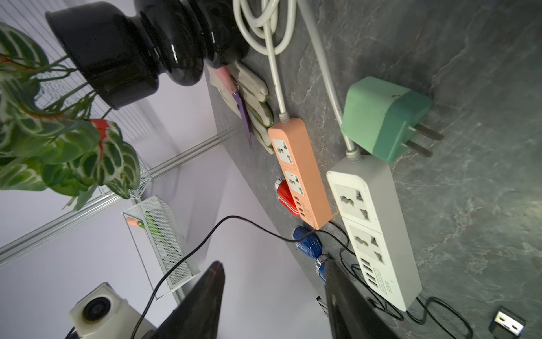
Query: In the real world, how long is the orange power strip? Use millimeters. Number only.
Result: 153
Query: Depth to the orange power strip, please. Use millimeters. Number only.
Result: 249
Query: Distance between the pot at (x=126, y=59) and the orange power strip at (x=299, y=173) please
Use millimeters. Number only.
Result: 220
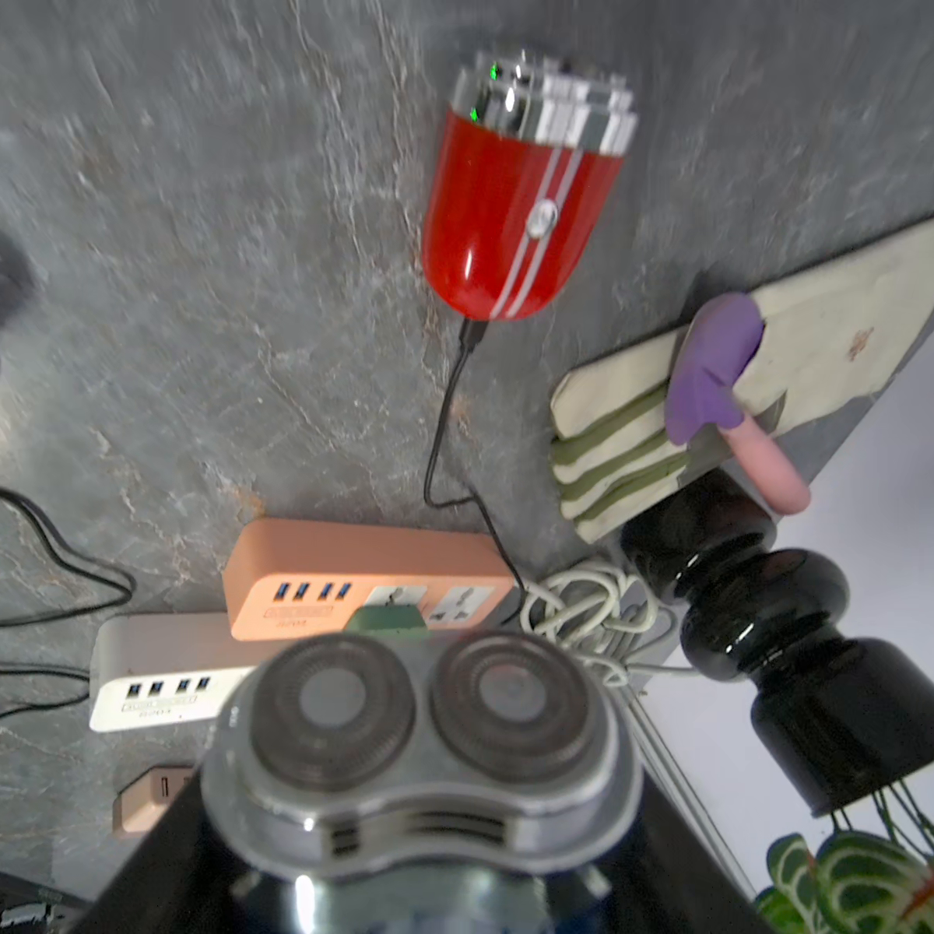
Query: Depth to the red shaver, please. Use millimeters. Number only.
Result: 152
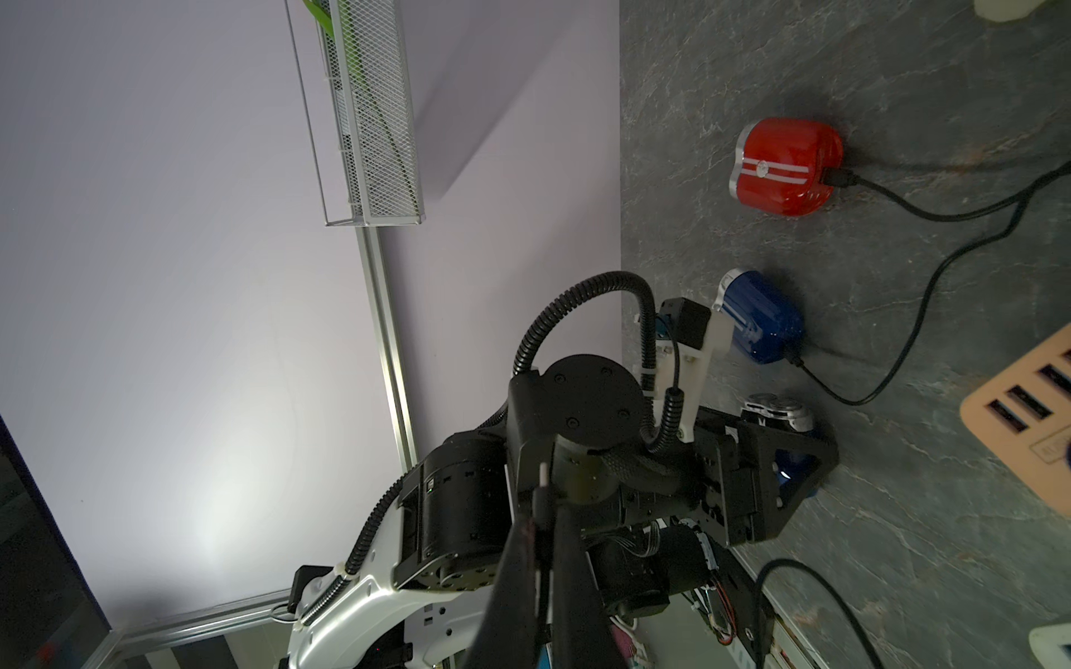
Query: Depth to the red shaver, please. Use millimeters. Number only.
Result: 243
